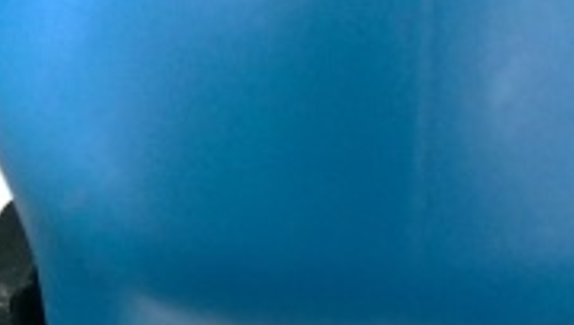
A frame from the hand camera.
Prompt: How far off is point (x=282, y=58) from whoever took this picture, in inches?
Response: 1.7 in

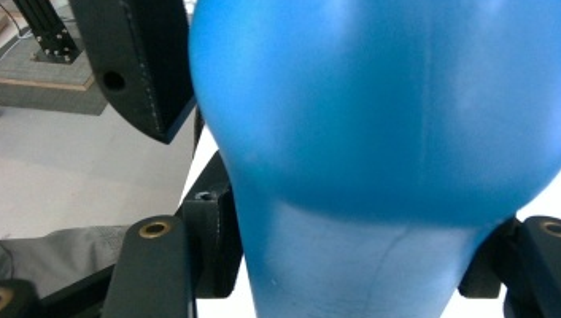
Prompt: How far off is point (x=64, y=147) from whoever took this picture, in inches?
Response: 48.0 in

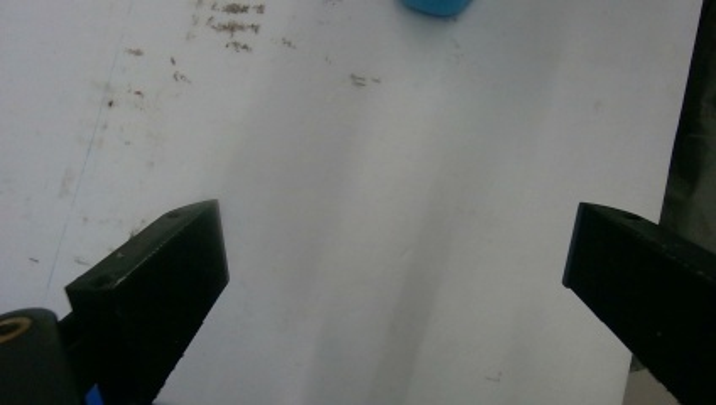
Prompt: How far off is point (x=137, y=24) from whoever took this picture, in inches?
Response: 8.0 in

